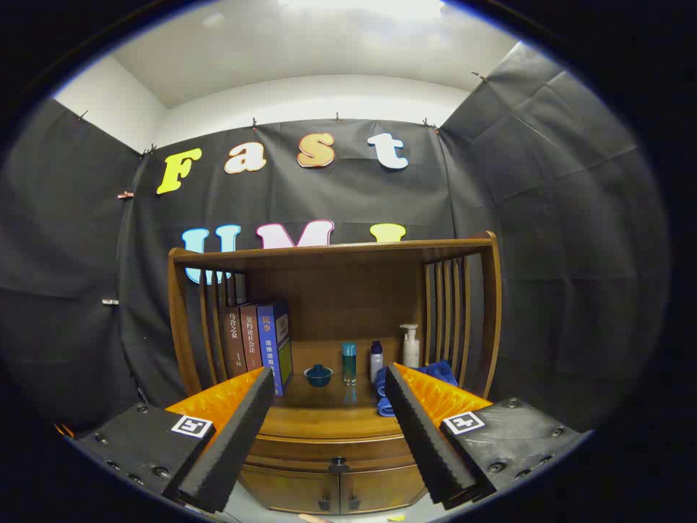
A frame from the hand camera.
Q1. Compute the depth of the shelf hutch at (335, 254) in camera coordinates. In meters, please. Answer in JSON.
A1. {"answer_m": 0.384}

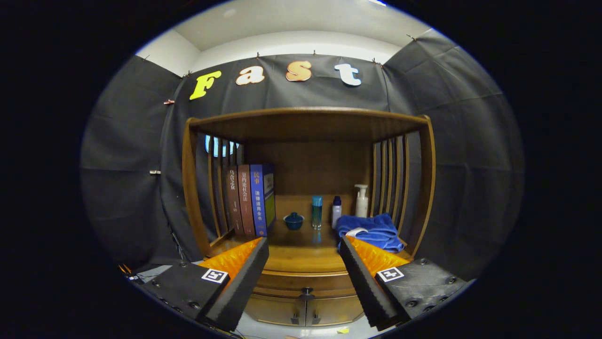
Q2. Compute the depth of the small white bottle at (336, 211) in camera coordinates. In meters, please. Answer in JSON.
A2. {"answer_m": 0.517}

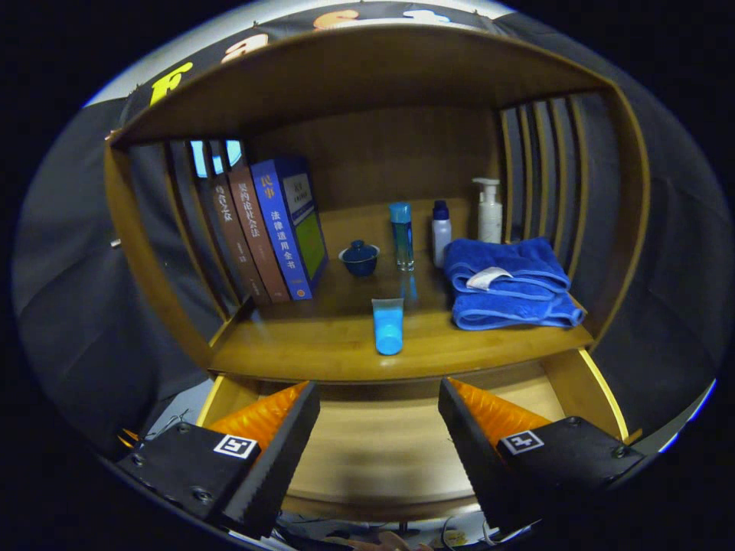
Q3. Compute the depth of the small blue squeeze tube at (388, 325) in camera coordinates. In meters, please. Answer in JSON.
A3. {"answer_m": 0.294}

